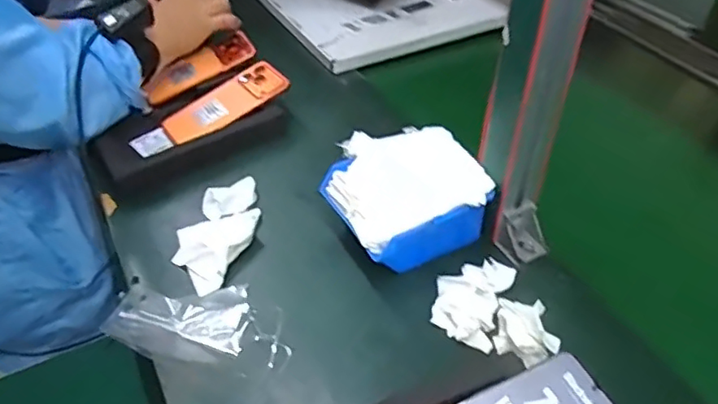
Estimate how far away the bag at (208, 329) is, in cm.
56.8
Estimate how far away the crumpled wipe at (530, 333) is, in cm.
51.8
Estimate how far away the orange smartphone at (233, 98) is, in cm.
77.9
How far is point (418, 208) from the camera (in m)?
0.58
